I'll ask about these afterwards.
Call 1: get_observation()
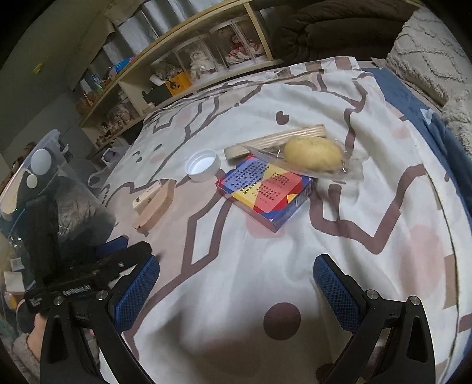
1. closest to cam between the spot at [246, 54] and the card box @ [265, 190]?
The card box @ [265, 190]
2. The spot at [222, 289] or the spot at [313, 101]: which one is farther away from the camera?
The spot at [313, 101]
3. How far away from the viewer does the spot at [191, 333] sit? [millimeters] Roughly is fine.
116 millimetres
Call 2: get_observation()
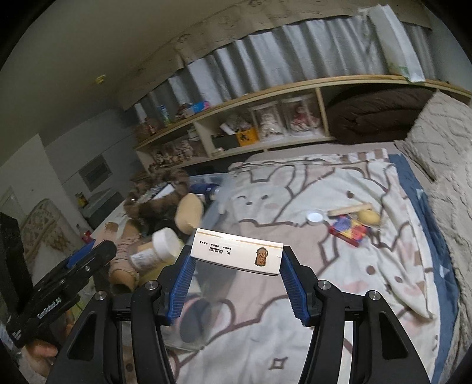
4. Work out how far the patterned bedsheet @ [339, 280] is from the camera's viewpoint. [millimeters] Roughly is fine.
301 millimetres
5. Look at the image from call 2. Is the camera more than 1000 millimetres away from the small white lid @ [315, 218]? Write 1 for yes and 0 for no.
0
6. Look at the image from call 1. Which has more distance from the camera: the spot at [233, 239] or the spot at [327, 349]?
The spot at [233, 239]
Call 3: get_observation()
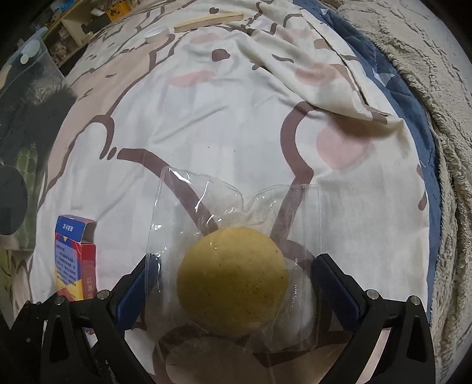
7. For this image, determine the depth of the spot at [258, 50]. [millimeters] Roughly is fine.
143 millimetres
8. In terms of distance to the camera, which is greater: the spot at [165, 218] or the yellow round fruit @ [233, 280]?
The spot at [165, 218]
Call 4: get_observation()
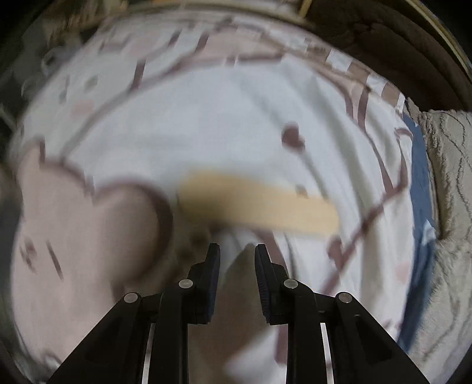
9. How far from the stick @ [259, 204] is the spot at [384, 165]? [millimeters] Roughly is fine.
150 millimetres
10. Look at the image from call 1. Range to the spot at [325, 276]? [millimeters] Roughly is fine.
87 millimetres
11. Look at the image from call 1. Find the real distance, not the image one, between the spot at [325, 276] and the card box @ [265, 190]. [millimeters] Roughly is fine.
99 millimetres
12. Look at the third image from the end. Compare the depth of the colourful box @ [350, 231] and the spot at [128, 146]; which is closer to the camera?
The colourful box @ [350, 231]
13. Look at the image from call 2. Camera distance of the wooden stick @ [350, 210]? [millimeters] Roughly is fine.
419 millimetres
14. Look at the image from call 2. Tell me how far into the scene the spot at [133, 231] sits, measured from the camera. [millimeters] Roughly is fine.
322 millimetres
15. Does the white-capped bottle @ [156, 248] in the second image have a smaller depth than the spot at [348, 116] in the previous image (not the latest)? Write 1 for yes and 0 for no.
0
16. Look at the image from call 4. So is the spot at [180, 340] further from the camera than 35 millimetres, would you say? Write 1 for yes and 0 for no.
1
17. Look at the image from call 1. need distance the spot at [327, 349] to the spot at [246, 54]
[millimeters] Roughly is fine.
789 millimetres
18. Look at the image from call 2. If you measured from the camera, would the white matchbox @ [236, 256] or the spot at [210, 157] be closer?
The white matchbox @ [236, 256]
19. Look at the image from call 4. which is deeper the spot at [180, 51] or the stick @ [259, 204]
The spot at [180, 51]
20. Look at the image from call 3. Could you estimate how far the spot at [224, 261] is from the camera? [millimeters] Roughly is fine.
87 millimetres
